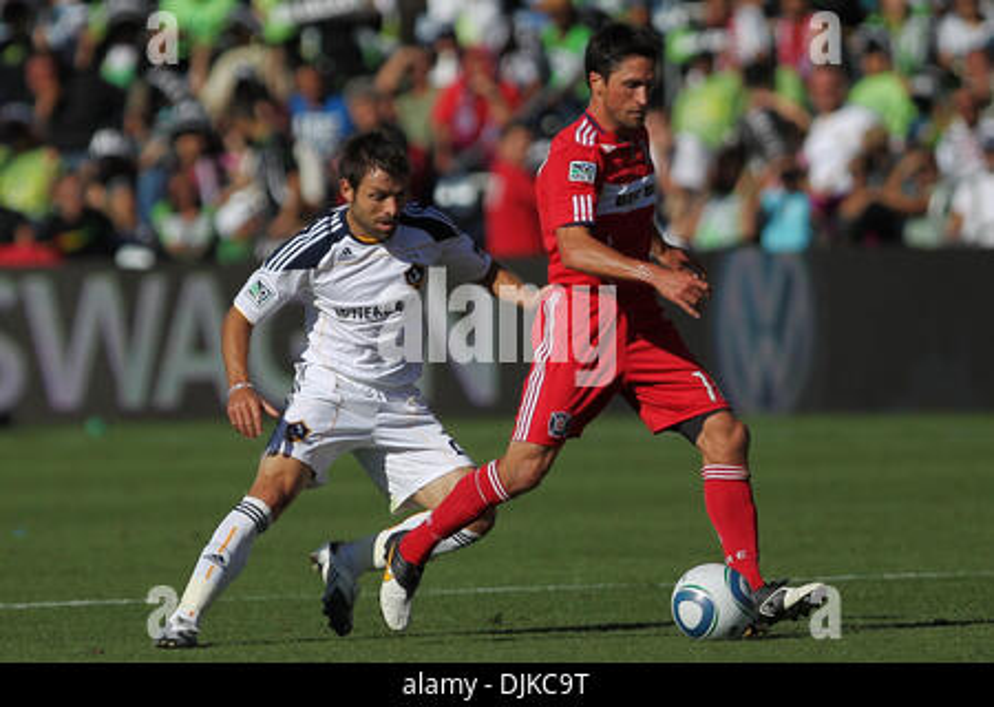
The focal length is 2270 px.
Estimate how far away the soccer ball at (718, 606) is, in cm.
869.5
